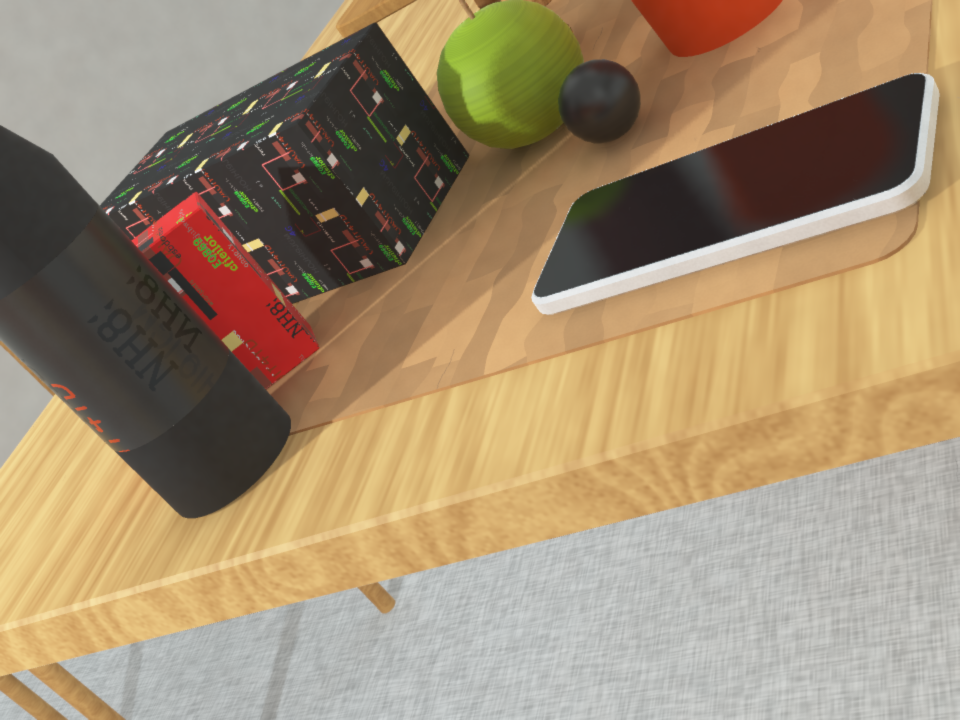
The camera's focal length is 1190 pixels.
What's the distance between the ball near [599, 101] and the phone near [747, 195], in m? approx 0.114 m
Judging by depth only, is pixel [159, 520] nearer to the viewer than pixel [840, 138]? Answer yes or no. no
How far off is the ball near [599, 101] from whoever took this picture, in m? Maybe 0.488 m.
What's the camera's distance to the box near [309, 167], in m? Somewhere near 0.520 m.
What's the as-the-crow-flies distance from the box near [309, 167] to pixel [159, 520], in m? Around 0.164 m.
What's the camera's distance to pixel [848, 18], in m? Approximately 0.469 m.
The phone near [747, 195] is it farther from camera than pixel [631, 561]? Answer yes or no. no
